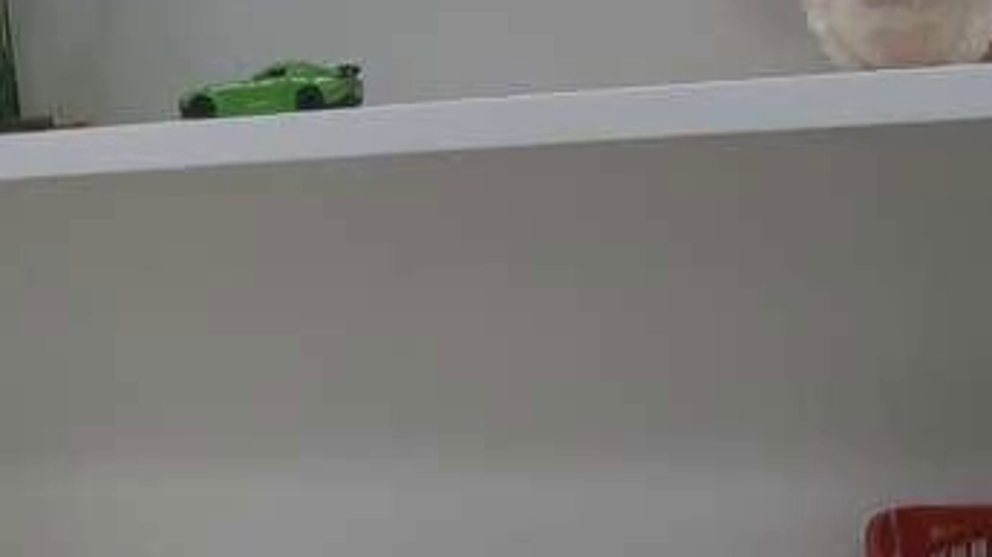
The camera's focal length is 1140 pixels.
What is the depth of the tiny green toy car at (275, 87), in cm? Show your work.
Real size: about 7.8 cm
Edges: (187, 96), (362, 80)
Apparent size = sqrt((362 - 187)^2 + (96 - 80)^2) = 176 px
Depth = focal length * real size / apparent size = 1140 * 7.8 / 176 = 50.5 cm
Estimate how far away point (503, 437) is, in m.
0.692
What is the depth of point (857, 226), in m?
0.625
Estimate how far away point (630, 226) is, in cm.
65.2
